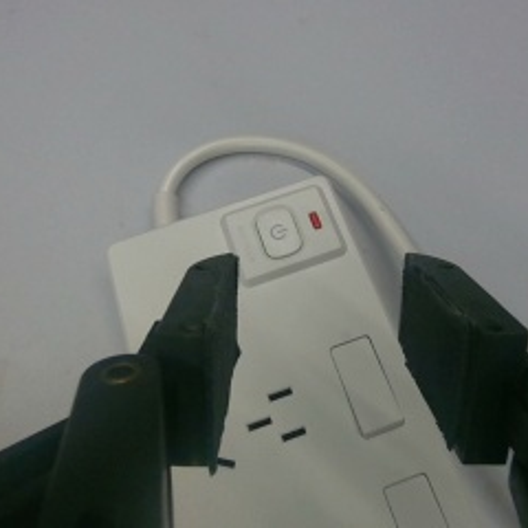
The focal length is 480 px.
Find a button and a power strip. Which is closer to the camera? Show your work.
Button: at (278, 229), depth ≈ 16.7 cm
Power strip: at (339, 460), depth ≈ 14.2 cm
Comparison: 14.2 < 16.7
Closer to the camera: power strip
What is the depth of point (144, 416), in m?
0.06
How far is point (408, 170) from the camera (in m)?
0.20
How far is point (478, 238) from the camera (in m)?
0.19
